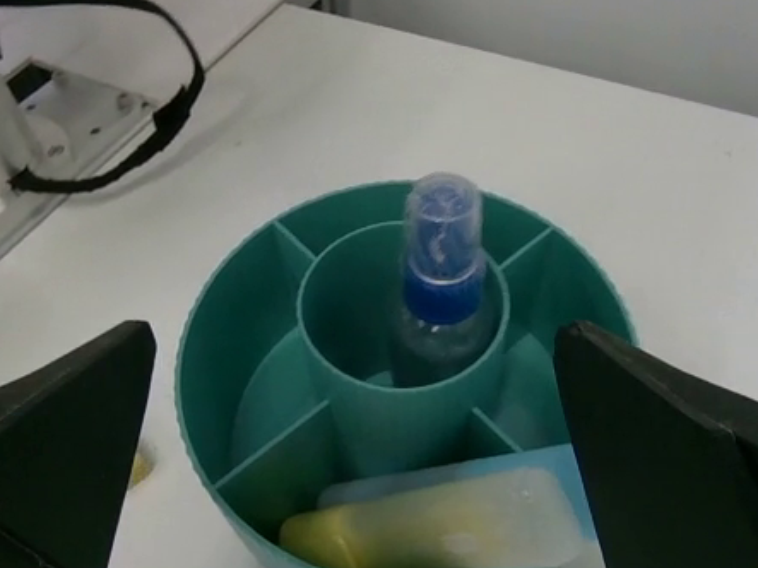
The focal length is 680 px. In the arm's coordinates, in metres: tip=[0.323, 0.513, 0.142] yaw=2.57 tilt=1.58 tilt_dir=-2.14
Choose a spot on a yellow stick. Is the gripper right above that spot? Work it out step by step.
Yellow stick: at (438, 529)
Where the gripper would land: (368, 489)
Offset right in the image ≈ 0.019 m
Offset up in the image ≈ -0.022 m
Image right, in the arm's axes = (cos(yaw), sin(yaw)) = (cos(2.57), sin(2.57)) = (-0.841, 0.541)
Image up, in the arm's axes = (-sin(yaw), cos(yaw)) = (-0.541, -0.841)
Move = offset right × image right + offset up × image up = 0.019 × (-0.841, 0.541) + (-0.022) × (-0.541, -0.841) = (-0.004, 0.029) m
Goal = tip + move = (0.323, 0.513) + (-0.004, 0.029) = (0.319, 0.542) m
Distance to move = √((-0.004)² + 0.029²) = 0.029 m
Lined up (within 0.02 m)? 0.029 ≥ 0.02, so no
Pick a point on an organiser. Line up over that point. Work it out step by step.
Organiser: at (216, 324)
Where the gripper would land: (368, 489)
Offset right in the image ≈ -0.055 m
Offset up in the image ≈ 0.057 m
Image right, in the arm's axes = (cos(yaw), sin(yaw)) = (cos(2.57), sin(2.57)) = (-0.841, 0.541)
Image up, in the arm's axes = (-sin(yaw), cos(yaw)) = (-0.541, -0.841)
Move = offset right × image right + offset up × image up = -0.055 × (-0.841, 0.541) + 0.057 × (-0.541, -0.841) = (0.015, -0.078) m
Goal = tip + move = (0.323, 0.513) + (0.015, -0.078) = (0.338, 0.435) m
Distance to move = √(0.015² + (-0.078)²) = 0.079 m
Lined up before moving (within 0.02 m)? 0.079 ≥ 0.02, so no
